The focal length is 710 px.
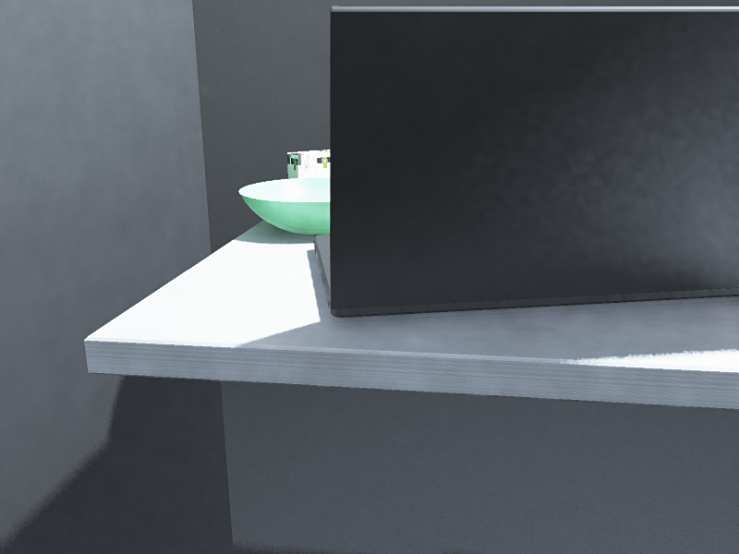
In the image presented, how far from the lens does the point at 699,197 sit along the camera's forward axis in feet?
1.560

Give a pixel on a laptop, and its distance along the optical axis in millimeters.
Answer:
(530, 157), 442 millimeters

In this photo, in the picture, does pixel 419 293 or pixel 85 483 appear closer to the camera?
pixel 419 293

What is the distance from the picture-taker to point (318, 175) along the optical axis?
0.891 metres

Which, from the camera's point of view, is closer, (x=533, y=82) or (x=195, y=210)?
(x=533, y=82)

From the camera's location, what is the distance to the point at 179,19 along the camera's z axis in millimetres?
992

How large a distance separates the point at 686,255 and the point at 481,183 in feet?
0.556

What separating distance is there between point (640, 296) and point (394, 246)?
0.632 ft

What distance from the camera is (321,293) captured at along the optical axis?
56.0cm

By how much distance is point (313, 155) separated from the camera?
0.881 m

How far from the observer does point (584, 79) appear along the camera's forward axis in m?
0.417

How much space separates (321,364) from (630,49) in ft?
0.866

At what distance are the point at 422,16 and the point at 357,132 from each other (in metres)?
0.075

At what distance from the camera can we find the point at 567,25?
0.398 metres

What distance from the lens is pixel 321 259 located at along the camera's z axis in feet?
1.973

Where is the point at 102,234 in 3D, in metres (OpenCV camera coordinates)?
(-0.305, -0.048, 0.806)

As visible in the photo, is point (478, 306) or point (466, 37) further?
point (478, 306)

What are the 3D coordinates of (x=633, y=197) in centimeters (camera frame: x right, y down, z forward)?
(17.5, -5.3, 46.8)
